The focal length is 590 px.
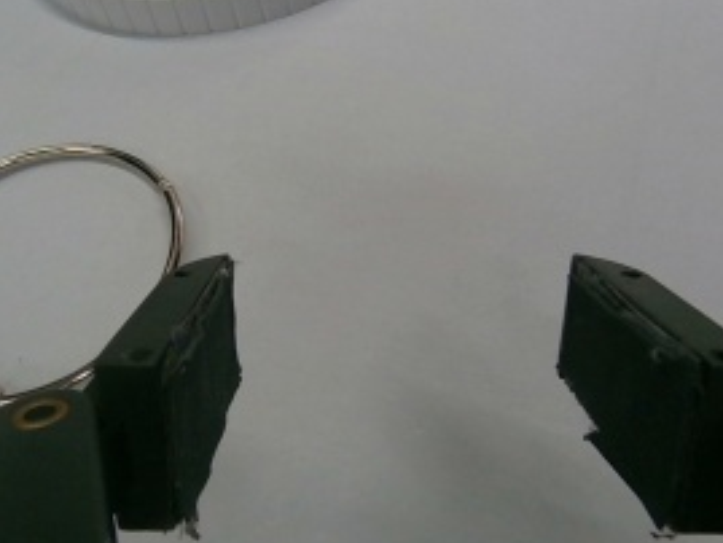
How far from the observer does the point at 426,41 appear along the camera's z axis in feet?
0.68

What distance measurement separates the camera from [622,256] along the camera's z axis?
0.519 ft

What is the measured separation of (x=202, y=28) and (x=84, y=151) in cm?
6.7

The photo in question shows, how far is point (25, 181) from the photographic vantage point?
184 millimetres

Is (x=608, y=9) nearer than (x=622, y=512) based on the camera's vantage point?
No

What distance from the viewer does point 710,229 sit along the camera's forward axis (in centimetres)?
16.1

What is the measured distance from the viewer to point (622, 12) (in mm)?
211

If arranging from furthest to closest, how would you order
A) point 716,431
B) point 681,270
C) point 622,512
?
point 681,270
point 622,512
point 716,431

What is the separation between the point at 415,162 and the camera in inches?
7.05

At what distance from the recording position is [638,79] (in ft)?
0.63

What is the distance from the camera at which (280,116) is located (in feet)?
0.63

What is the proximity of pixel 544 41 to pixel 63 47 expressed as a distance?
0.18 meters

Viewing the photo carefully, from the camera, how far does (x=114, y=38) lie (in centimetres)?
22.0

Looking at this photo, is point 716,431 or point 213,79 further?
point 213,79

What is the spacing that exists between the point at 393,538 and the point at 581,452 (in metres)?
0.05

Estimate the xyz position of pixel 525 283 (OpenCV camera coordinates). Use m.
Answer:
(0.043, 0.003, 0.156)

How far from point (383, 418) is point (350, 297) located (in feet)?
0.11

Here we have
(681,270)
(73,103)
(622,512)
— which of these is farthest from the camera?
(73,103)

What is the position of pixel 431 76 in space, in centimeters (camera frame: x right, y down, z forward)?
(2.4, -6.7, 19.9)

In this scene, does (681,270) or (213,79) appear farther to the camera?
(213,79)

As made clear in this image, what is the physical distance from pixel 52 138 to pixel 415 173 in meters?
0.12

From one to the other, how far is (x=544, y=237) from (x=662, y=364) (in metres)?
0.09

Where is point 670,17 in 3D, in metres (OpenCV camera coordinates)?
(0.110, -0.090, 0.208)
